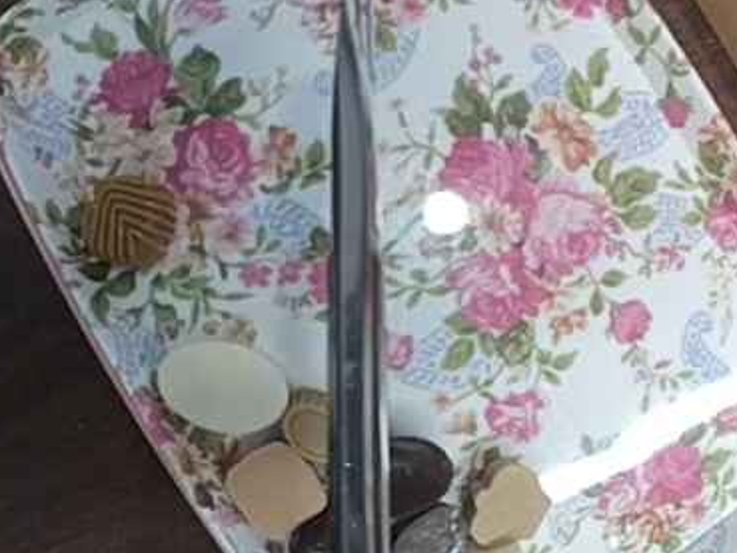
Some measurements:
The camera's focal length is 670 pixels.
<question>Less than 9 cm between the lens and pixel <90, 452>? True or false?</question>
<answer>false</answer>
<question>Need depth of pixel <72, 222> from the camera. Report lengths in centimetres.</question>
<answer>Roughly 20.5 cm from the viewpoint.</answer>
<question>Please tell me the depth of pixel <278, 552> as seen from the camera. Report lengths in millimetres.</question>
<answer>That's 205 mm.</answer>
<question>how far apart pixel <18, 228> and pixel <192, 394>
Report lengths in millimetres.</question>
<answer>Estimated: 91 mm.</answer>
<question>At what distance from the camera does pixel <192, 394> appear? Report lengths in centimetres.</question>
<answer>About 19.4 cm from the camera.</answer>
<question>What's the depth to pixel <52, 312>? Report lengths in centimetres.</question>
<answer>The depth is 21.4 cm.</answer>
